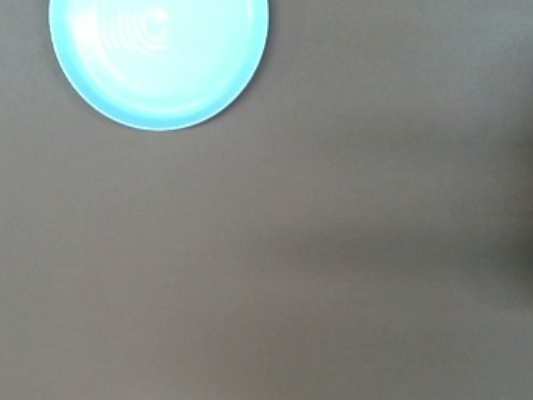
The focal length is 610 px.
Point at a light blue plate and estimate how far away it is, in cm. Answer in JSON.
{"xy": [160, 11], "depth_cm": 52.1}
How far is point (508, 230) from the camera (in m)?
0.55
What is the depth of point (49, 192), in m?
0.57
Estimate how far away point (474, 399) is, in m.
0.60
